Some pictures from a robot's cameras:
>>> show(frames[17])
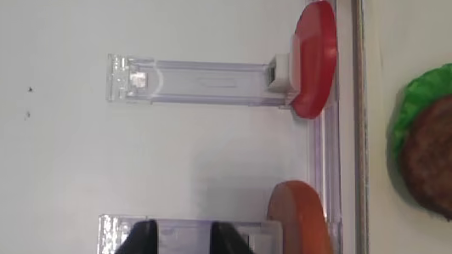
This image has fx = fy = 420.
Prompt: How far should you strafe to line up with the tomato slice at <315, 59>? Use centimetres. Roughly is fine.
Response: 9 cm to the right

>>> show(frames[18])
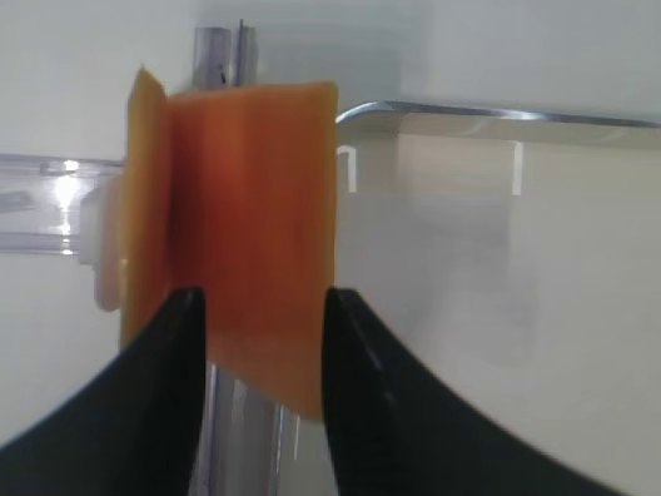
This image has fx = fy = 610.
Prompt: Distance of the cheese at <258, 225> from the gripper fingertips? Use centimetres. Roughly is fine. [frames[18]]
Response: 4 cm

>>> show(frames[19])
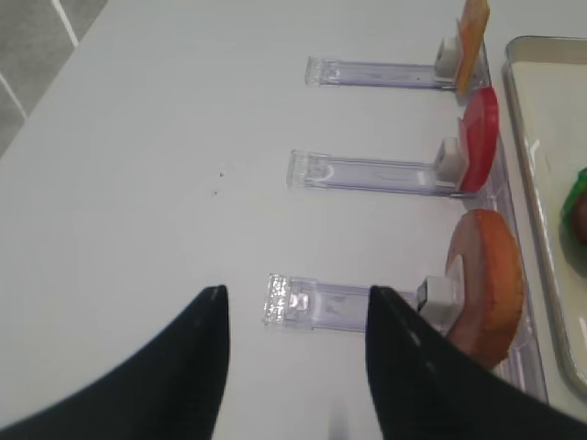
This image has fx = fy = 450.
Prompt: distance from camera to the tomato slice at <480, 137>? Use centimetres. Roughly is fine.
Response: 34 cm

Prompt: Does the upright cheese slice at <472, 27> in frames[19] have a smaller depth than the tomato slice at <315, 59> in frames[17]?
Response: No

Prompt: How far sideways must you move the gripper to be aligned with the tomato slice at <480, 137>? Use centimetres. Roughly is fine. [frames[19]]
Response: 14 cm to the right

